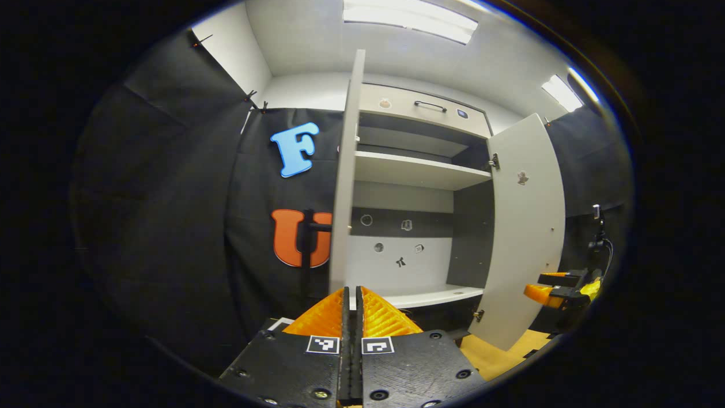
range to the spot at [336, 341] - 0.06 m
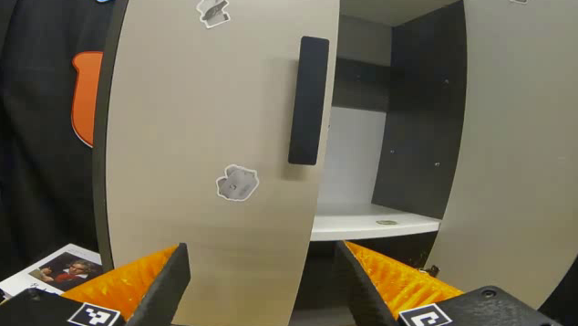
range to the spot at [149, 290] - 0.10 m
